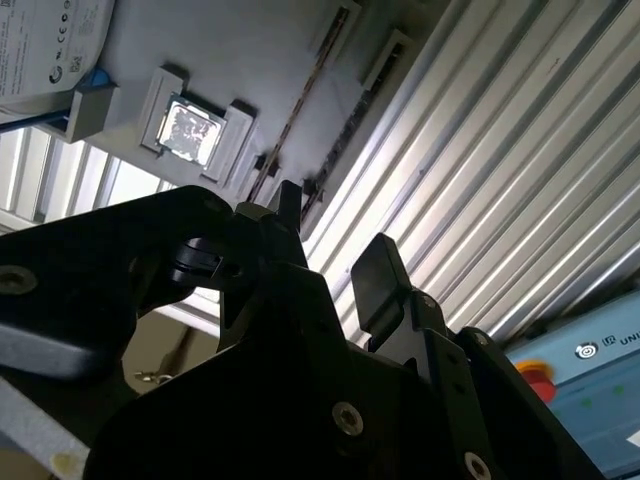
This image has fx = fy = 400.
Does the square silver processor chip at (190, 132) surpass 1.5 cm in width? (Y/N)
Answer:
Y
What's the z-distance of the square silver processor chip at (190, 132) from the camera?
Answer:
approx. 25.5 cm
